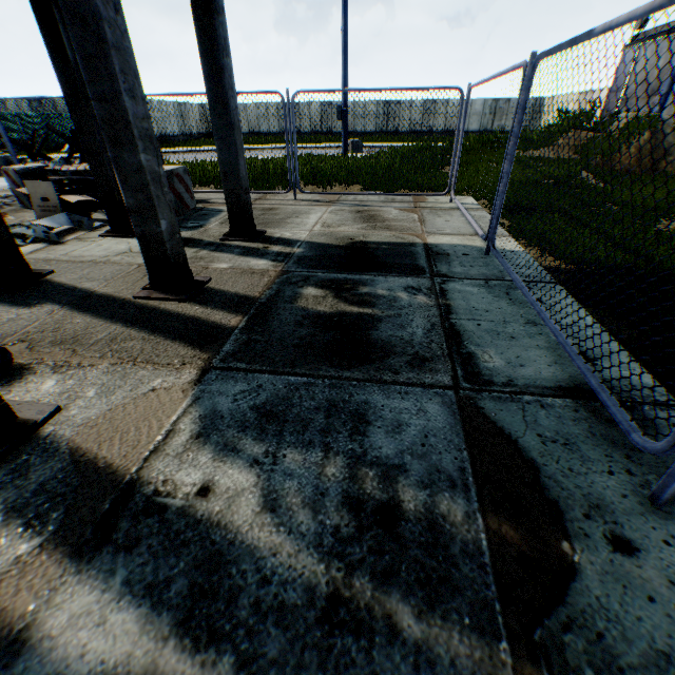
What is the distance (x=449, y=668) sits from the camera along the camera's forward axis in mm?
1186

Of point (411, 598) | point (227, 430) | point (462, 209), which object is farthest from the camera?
point (462, 209)

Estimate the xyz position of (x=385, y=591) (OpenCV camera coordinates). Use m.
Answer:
(0.20, 1.04, 1.38)

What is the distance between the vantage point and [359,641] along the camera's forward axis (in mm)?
1248

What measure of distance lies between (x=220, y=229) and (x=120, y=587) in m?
5.69

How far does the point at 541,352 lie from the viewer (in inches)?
109

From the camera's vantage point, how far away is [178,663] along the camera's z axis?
1.20 metres

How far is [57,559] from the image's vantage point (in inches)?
58.8

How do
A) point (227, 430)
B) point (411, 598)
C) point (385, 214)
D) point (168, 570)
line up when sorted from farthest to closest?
point (385, 214), point (227, 430), point (168, 570), point (411, 598)

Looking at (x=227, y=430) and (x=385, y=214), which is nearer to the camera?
(x=227, y=430)

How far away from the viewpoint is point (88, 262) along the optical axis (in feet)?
15.5

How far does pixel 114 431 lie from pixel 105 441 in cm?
7

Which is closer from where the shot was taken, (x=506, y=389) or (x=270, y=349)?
(x=506, y=389)

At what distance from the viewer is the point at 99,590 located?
1.39m

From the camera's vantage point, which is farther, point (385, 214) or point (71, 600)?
point (385, 214)

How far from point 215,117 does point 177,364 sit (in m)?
3.84

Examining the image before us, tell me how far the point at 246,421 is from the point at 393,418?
3.13ft

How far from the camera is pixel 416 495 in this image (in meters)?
1.73

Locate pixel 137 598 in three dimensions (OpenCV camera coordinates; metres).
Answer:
(-0.81, 1.06, 1.37)

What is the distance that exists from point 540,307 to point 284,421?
248cm

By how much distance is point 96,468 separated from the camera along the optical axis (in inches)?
74.2

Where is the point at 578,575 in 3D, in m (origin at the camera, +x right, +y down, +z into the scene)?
(1.02, 1.00, 1.42)

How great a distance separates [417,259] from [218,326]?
283 centimetres
